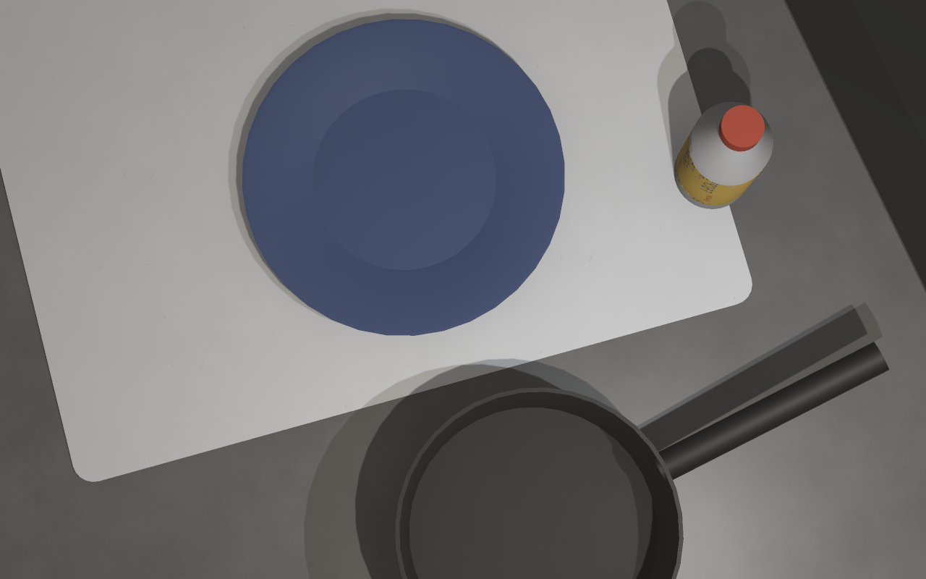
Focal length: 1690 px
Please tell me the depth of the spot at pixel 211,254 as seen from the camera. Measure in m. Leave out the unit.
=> 1.31
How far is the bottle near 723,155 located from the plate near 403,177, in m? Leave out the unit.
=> 0.26
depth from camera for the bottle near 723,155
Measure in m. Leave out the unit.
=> 1.19
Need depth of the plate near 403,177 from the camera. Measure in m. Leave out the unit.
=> 1.32
